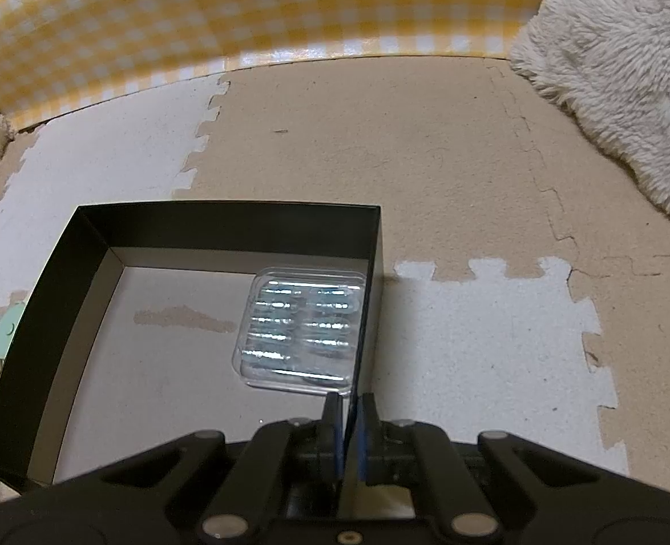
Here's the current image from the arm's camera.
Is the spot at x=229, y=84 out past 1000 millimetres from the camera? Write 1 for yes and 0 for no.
0
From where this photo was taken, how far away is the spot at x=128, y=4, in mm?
343
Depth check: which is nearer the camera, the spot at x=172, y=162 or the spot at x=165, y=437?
spot at x=165, y=437
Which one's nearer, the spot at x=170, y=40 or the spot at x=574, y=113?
spot at x=574, y=113
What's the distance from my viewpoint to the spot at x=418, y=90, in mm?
377
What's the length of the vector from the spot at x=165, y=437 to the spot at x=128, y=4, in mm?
415
